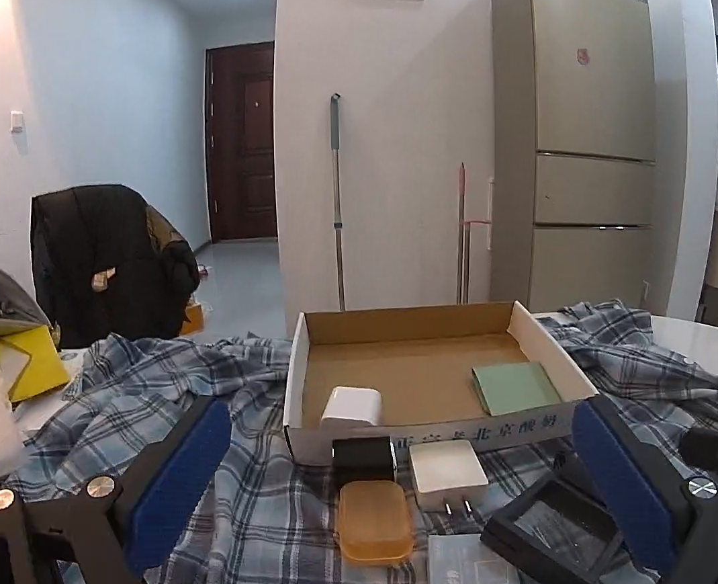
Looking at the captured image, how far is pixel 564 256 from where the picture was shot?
1.313 metres

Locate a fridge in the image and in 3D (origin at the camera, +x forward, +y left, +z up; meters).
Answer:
[591, 142], at (1.173, -0.779, 0.510)

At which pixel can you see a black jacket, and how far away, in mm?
(107,256), 1237 mm

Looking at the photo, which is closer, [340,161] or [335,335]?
[335,335]

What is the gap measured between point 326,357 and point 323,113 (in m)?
1.429

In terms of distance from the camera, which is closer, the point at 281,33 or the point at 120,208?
the point at 120,208

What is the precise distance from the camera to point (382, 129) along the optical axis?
1.619 m

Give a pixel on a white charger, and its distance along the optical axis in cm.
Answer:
[350,407], 30.7 cm

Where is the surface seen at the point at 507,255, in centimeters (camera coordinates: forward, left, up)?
(156.6, -58.9, 14.6)

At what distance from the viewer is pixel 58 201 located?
3.710 feet

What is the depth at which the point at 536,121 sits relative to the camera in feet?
3.871

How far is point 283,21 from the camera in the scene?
1.461 m

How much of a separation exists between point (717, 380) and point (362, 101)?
63.39 inches

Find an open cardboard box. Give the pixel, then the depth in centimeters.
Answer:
(544, 347), 36.9 centimeters

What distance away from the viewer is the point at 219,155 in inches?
161.09

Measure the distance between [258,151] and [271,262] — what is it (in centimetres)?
134.5

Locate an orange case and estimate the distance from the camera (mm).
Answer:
(374, 513), 215 mm

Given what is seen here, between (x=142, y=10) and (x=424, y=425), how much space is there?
344.7cm

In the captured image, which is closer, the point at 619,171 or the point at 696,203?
the point at 619,171

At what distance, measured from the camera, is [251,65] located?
377.7 cm

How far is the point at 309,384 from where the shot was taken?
378 mm

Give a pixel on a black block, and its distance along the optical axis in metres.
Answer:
(364, 457), 0.252 metres

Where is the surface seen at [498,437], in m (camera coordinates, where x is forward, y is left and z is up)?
(0.278, -0.101, -0.108)
